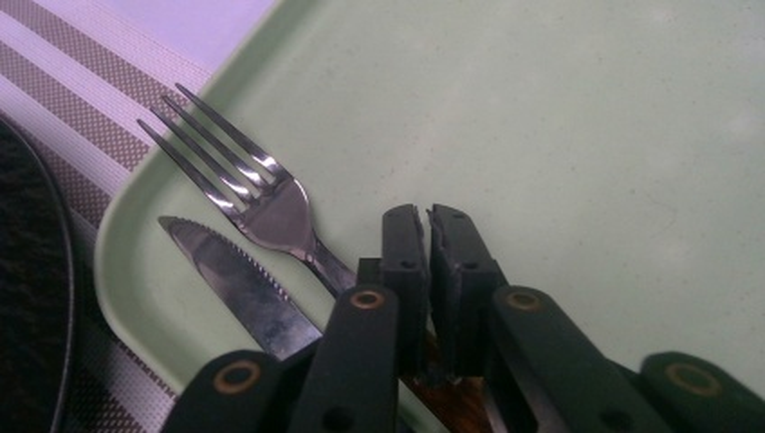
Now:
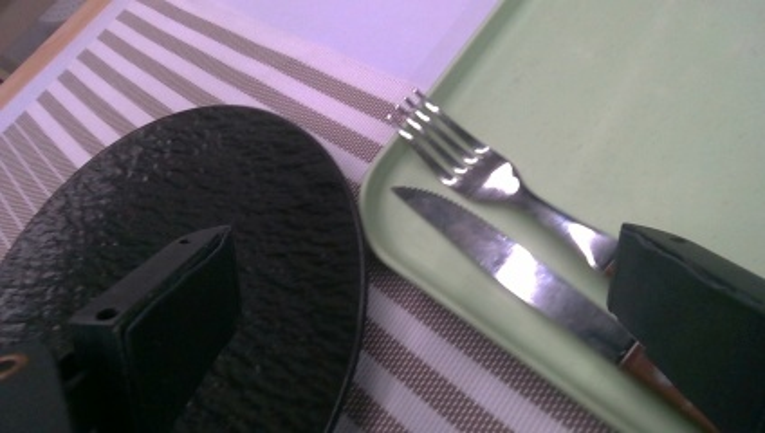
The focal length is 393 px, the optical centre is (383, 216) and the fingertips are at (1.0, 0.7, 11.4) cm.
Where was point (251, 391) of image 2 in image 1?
out of view
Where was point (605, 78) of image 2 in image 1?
[433, 79]
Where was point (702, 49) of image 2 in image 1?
[546, 49]
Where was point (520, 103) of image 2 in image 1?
[330, 107]
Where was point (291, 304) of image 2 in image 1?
out of view
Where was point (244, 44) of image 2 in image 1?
out of view
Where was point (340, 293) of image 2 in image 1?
[41, 388]
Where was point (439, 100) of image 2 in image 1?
[229, 92]
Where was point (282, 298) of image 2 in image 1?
out of view
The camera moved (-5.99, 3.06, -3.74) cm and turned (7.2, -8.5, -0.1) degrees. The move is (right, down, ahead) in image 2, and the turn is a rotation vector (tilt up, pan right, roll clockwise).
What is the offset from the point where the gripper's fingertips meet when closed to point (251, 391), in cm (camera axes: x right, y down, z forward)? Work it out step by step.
Same point in image 1: out of view, so can't triangulate
Estimated depth ≈ 15.3 cm
Right of the camera = (x − centre x) × depth / focal length = (251 − 383) × 15.3 / 393 = -5.1 cm
Down from the camera = (y − centre y) × depth / focal length = (391 − 216) × 15.3 / 393 = 6.8 cm
Offset = (right, down, depth) − fingertips = (-5.1, 6.8, 15.3) − (1.0, 0.7, 11.4) = (-6.1, 6.1, 3.9) cm
Between the fingers? no
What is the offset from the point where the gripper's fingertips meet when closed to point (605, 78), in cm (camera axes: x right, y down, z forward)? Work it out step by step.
Same point in image 1: (433, 79)
Lens distortion: small
Without the rotation = (433, 79) rotated by (-7.2, 8.5, 0.1) degrees = (491, 129)
Disparity in x = 491 − 605 = -114 px
Pixels from centre = 491 − 383 = 108 px
Depth = (focal length × move right − pixels from centre × move ahead) / disparity = (393 × (-5.99) − 108 × (-3.74)) / (-114) = (-2354.07 − (-403.92)) / (-114) = -1950.15 / (-114) = 17.1 cm
Right of the camera ≈ 9.8 cm
Down from the camera ≈ -6.1 cm
Offset = (right, down, depth) − fingertips = (9.8, -6.1, 17.1) − (1.0, 0.7, 11.4) = (8.8, -6.8, 5.7) cm
Between the fingers? no
